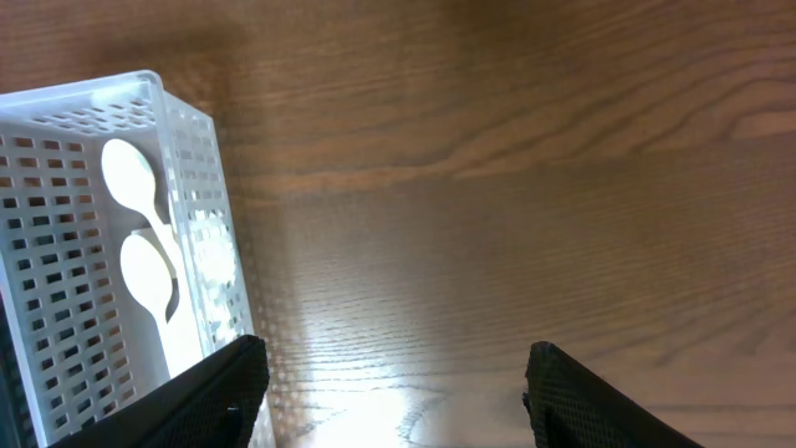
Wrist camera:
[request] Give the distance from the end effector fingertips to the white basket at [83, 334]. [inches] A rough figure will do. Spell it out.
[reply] Twelve inches.
